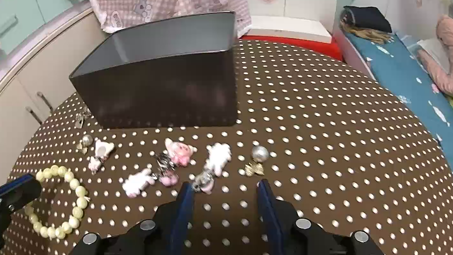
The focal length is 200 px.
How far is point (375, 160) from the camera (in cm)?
12.9
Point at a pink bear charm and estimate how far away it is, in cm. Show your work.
Location: (179, 153)
Endpoints: (166, 149), (190, 157)
Size in the image = √((190 − 166)² + (157 − 149)²) = 25 px
True size ≈ 1.8 cm
Depth = focal length × true size / size in the image = 200 × 1.8 / 25 = 14.4 cm
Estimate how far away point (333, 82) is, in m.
0.191
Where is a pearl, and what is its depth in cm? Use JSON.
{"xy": [73, 221], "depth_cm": 11.5}
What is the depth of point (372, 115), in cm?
15.8
